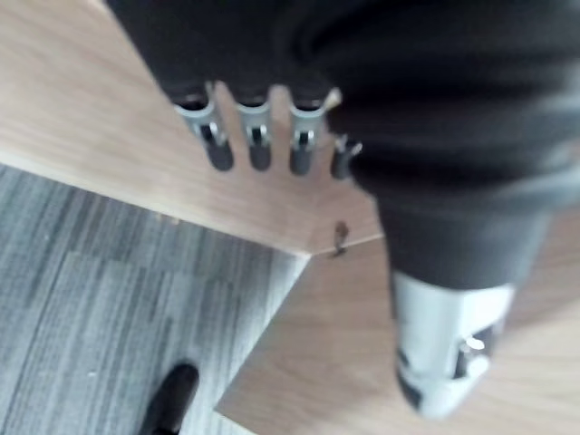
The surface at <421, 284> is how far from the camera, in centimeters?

7.5 cm

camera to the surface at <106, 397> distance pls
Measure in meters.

0.463 m

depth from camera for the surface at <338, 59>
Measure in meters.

0.044 m

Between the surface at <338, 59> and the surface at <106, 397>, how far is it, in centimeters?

62.2 cm

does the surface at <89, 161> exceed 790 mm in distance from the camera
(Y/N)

N

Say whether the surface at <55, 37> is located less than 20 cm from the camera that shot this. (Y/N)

N

